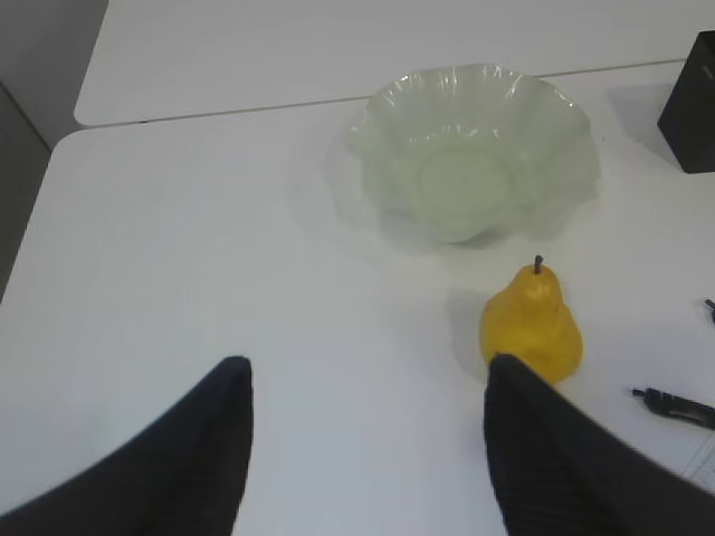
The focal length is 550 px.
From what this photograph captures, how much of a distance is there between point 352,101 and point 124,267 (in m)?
0.295

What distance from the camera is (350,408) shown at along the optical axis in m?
0.409

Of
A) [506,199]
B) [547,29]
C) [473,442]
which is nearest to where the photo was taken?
[473,442]

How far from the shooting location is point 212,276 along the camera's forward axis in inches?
19.20

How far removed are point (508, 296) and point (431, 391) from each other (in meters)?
0.095

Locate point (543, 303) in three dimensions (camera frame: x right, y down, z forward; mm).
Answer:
(120, 34, 358)

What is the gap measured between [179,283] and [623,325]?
0.369m

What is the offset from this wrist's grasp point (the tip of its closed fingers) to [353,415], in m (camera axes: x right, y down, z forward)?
(-0.005, 0.090, 0.284)

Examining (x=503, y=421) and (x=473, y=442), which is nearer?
(x=503, y=421)

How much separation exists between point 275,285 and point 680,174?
0.386m

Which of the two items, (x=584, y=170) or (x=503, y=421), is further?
(x=584, y=170)

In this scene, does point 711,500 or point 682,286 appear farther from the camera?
point 682,286

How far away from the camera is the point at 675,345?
41.7 centimetres

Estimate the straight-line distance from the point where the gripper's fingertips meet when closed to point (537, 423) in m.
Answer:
0.041

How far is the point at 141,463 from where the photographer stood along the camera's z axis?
78 mm

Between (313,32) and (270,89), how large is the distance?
116mm

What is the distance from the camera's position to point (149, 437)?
0.280 feet

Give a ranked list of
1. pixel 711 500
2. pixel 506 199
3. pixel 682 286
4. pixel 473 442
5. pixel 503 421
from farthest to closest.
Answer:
pixel 506 199 → pixel 682 286 → pixel 473 442 → pixel 503 421 → pixel 711 500

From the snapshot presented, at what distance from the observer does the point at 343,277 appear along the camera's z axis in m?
0.477

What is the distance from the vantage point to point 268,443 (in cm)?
39.9

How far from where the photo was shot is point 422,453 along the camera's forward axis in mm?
386

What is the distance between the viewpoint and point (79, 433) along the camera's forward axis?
1.355 feet

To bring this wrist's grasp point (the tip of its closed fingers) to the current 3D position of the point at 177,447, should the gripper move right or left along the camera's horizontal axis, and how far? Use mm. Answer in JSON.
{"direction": "left", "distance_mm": 29}

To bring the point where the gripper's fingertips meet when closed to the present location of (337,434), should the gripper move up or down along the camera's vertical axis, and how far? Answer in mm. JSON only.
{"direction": "down", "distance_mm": 102}

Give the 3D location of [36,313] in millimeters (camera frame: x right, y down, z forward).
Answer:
(-277, 54, 479)

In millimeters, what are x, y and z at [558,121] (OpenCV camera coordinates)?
(183, -118, 505)

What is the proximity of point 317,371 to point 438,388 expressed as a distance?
0.306 feet
